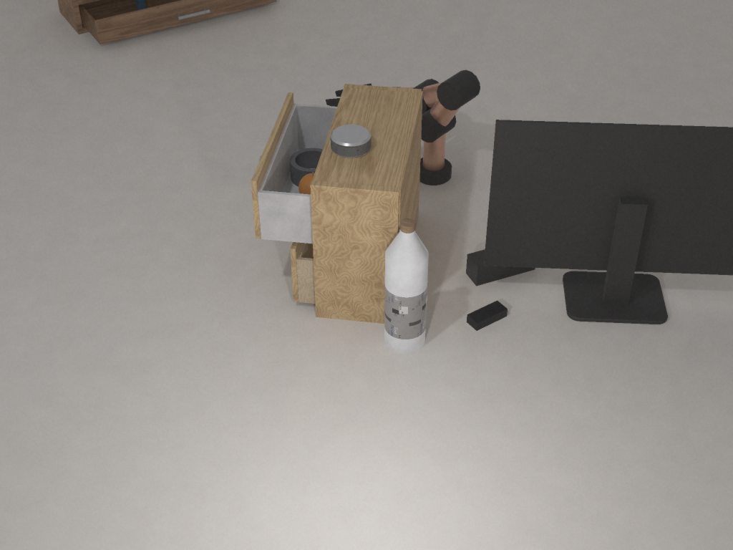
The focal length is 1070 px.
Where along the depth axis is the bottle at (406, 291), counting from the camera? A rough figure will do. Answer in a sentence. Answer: I'd say 2.2 m.
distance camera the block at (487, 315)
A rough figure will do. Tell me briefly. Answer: About 2.3 m from the camera.
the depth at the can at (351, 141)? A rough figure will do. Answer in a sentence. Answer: It's about 2.2 m away.
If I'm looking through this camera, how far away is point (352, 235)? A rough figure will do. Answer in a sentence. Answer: That's 2.2 m.
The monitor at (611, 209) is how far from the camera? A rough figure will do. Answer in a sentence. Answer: The depth is 2.3 m.
